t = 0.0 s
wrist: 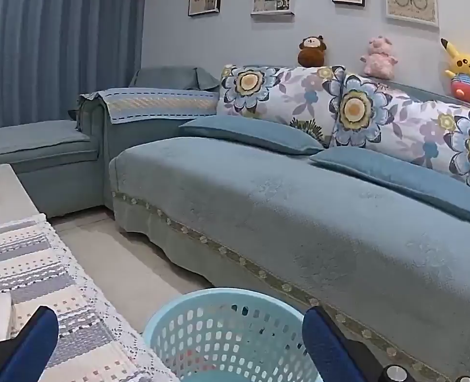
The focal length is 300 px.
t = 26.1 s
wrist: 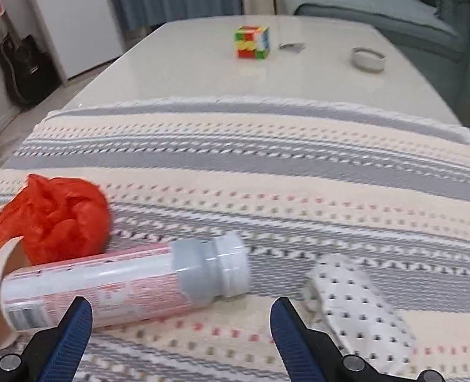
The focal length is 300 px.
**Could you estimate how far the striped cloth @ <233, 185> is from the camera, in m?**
About 0.277 meters.

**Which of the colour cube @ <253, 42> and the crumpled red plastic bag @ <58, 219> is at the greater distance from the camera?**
The colour cube.

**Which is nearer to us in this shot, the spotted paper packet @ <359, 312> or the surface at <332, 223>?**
The spotted paper packet @ <359, 312>.

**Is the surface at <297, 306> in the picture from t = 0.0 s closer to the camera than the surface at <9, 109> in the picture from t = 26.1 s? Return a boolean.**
True

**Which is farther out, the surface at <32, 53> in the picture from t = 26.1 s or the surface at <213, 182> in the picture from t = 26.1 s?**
The surface at <32, 53> in the picture from t = 26.1 s.

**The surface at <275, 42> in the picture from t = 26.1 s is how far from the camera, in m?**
About 0.610 meters.

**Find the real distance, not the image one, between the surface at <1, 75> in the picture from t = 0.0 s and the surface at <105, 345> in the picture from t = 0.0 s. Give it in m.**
About 2.296 meters.

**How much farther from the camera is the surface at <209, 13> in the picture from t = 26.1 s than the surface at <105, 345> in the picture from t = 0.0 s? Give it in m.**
1.577 meters.

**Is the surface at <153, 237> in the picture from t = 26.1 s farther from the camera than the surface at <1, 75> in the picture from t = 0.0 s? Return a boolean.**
False

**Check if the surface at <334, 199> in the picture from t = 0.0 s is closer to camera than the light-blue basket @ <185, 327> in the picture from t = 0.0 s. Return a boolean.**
False

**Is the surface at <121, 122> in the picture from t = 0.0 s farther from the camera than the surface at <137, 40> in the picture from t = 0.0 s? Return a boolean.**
False

